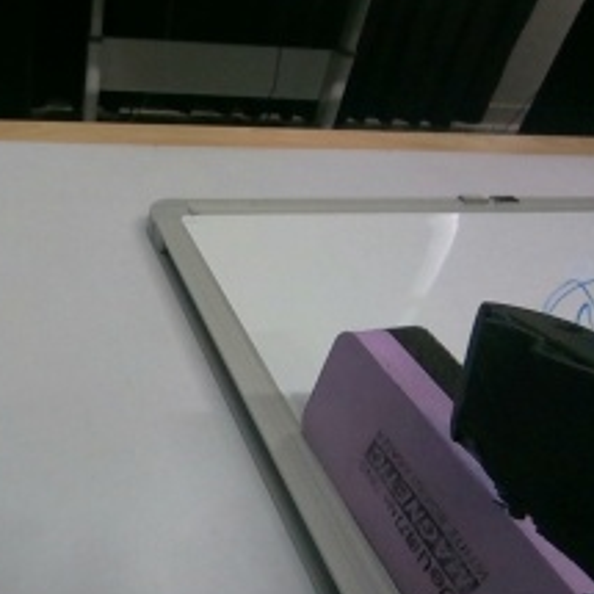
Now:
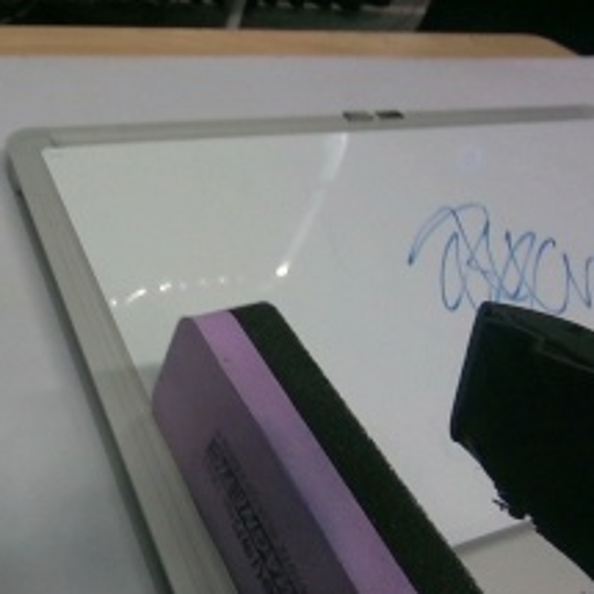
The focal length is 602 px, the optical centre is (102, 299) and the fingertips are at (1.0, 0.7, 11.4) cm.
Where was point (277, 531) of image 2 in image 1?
[447, 516]
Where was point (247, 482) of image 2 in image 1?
[412, 474]
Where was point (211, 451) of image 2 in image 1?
[371, 453]
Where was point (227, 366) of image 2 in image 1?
[390, 369]
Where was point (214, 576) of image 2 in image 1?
[374, 575]
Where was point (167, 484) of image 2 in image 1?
[321, 492]
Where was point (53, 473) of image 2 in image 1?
[210, 478]
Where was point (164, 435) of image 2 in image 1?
[314, 450]
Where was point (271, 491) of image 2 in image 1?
[440, 478]
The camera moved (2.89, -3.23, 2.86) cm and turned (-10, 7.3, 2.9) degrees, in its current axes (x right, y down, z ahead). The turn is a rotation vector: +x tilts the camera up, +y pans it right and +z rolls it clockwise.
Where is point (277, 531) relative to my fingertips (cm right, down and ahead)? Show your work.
Same point in image 1: (447, 516)
Lens distortion: small
Without the rotation = (447, 516) rotated by (10, -7.3, -2.9) degrees = (347, 380)
Parallax in y = 380 - 531 = -151 px
Pixels from centre = 380 - 299 = 81 px
Depth = (focal length * move down - pixels from centre * move ahead) / parallax = (602 * (-3.23) - 81 * 2.86) / (-151) = (-1944.46 - 231.66) / (-151) = -2176.12 / (-151) = 14.4 cm
Right of the camera = (x - centre x) * depth / focal length = (277 - 102) * 14.4 / 602 = 4.2 cm
Down from the camera = (y - centre y) * depth / focal length = (531 - 299) * 14.4 / 602 = 5.5 cm
Offset = (right, down, depth) - fingertips = (4.2, 5.5, 14.4) - (1.0, 0.7, 11.4) = (3.2, 4.8, 3.0) cm
Between the fingers? no
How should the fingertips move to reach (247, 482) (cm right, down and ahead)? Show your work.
Same point in image 1: (412, 474)
Lens distortion: small
Without the rotation = (412, 474) rotated by (10, -7.3, -2.9) degrees = (318, 346)
Parallax in y = 346 - 482 = -136 px
Pixels from centre = 346 - 299 = 47 px
Depth = (focal length * move down - pixels from centre * move ahead) / parallax = (602 * (-3.23) - 47 * 2.86) / (-136) = (-1944.46 - 134.42) / (-136) = -2078.88 / (-136) = 15.3 cm
Right of the camera = (x - centre x) * depth / focal length = (247 - 102) * 15.3 / 602 = 3.7 cm
Down from the camera = (y - centre y) * depth / focal length = (482 - 299) * 15.3 / 602 = 4.7 cm
Offset = (right, down, depth) - fingertips = (3.7, 4.7, 15.3) - (1.0, 0.7, 11.4) = (2.7, 4.0, 3.9) cm
Between the fingers? no
